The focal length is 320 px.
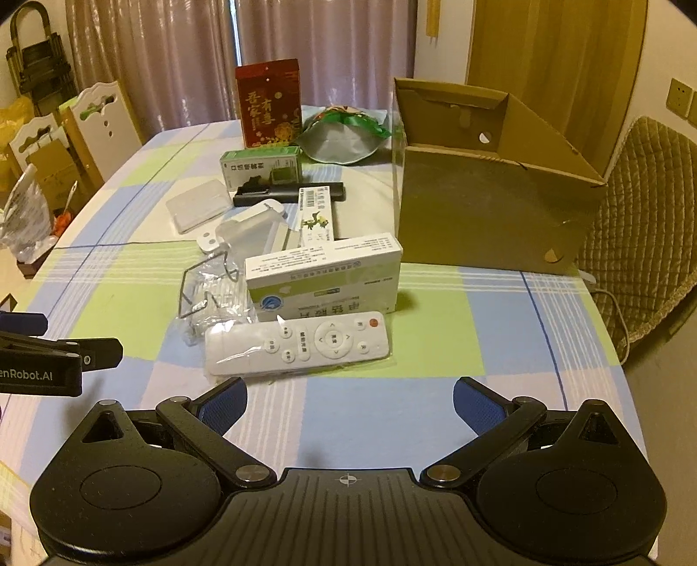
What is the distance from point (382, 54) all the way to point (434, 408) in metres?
1.440

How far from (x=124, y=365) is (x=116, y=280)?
0.132m

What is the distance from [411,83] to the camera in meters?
0.436

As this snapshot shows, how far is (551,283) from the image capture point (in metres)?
0.306

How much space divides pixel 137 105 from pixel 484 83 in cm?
163.4

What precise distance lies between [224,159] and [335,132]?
168 mm

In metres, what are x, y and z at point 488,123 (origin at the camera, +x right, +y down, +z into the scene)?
(0.247, -0.309, 0.469)

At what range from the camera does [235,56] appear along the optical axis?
1.097 metres

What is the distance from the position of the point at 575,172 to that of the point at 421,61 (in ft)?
3.474

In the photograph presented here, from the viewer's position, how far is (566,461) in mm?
51

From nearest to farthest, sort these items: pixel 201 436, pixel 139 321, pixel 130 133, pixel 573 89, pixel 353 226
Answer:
1. pixel 201 436
2. pixel 139 321
3. pixel 353 226
4. pixel 573 89
5. pixel 130 133

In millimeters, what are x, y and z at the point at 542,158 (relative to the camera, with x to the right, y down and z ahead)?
(257, -188, 342)

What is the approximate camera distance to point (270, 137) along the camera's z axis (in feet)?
1.601

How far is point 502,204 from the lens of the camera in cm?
25.8

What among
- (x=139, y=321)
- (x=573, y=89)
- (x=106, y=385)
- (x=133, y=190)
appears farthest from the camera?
(x=573, y=89)

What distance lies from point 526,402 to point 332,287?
0.589ft

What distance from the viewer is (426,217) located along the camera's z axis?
0.281m

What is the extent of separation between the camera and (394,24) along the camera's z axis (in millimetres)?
980

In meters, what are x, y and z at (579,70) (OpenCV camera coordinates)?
(0.548, -0.543, 0.469)

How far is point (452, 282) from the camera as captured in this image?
0.309 metres

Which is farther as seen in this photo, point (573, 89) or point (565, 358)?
point (573, 89)

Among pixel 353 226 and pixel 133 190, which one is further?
pixel 133 190

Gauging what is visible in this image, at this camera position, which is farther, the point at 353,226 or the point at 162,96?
the point at 162,96
